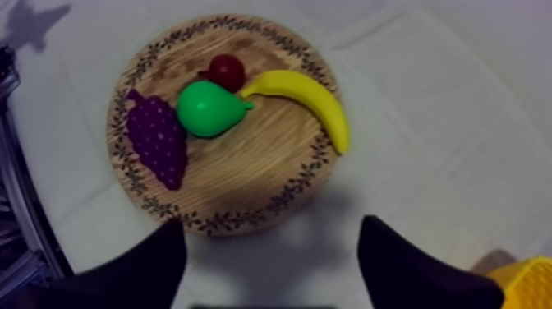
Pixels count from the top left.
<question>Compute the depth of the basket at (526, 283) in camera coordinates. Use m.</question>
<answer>0.320</answer>
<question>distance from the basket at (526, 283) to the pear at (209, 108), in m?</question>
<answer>0.475</answer>
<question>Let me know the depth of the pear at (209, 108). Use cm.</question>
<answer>34.6</answer>
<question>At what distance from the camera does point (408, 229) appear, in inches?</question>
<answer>14.6</answer>
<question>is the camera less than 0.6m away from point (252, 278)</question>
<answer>yes</answer>
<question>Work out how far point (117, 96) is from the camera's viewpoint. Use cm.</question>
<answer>38.8</answer>
